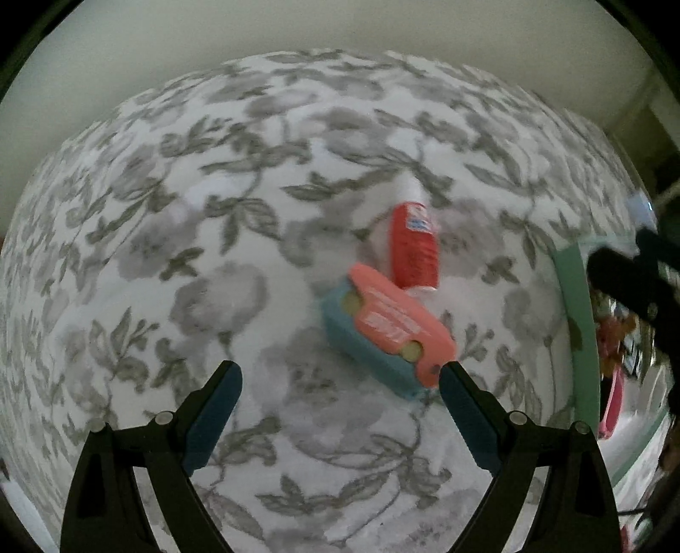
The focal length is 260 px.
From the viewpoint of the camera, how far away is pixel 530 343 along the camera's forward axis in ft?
0.454

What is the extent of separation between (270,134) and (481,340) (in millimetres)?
212

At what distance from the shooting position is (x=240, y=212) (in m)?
0.157

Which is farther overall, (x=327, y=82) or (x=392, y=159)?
(x=327, y=82)

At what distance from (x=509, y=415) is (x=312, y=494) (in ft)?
0.375

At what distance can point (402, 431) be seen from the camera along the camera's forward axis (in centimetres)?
12.6

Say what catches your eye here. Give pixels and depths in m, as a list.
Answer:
- pink-and-blue box [383,336]: 0.120 m
- red tube [415,247]: 0.133 m

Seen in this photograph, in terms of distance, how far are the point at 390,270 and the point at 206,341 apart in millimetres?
113

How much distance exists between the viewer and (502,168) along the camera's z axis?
169 mm

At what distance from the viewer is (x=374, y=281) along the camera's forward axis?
0.126m

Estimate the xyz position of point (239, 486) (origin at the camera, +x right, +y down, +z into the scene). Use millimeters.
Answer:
(-58, 114, 114)

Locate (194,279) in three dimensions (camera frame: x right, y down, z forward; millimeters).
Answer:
(-91, -8, 146)

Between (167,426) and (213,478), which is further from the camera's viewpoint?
(213,478)

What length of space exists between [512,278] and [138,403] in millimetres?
265

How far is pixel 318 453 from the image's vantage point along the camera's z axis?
12.2 centimetres

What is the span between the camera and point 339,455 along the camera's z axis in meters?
0.122

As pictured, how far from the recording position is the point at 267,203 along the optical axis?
15.8 cm

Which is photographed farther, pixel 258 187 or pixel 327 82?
pixel 327 82
